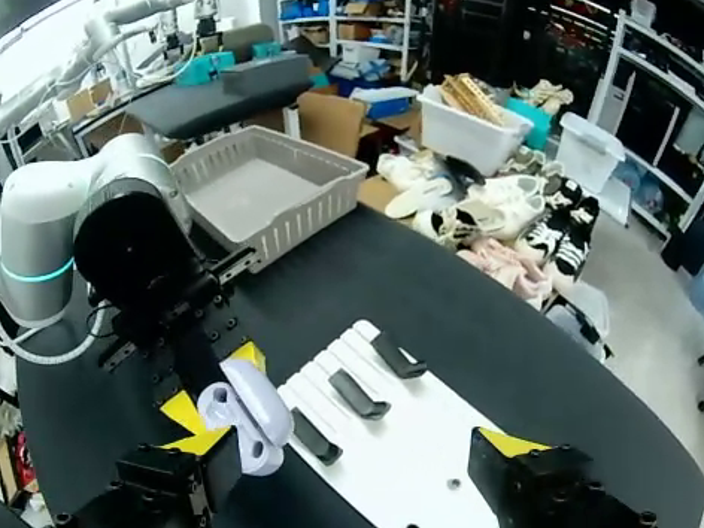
Pixel (193, 260) sits deeper in the scene than pixel (260, 396), by 67 millimetres.
The z-distance from the camera to pixel (124, 393) is 298 millimetres.
From the viewpoint of this photo, pixel (398, 217) is 903 millimetres away.
The camera sees pixel (464, 306) at a depth of 393 millimetres.
Depth comparison of pixel (506, 357) and pixel (398, 148): the farther is pixel (398, 148).
Pixel (124, 393) and pixel (193, 260) sit about 270 millimetres from each other.
